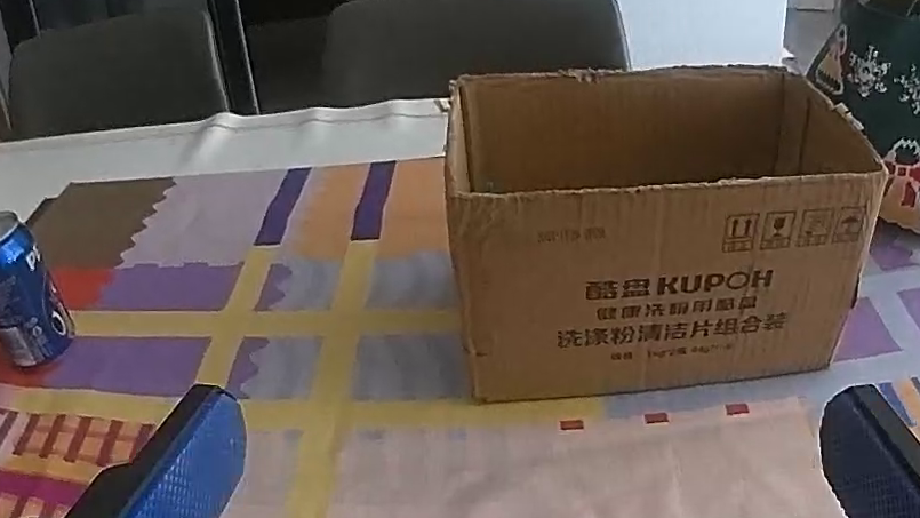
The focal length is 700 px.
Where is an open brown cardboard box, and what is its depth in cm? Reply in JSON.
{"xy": [642, 238], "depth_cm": 35.0}
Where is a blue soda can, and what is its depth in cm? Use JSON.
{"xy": [14, 288], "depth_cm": 39.8}
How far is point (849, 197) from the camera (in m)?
0.344
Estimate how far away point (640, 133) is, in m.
0.482
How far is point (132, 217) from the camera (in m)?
0.621
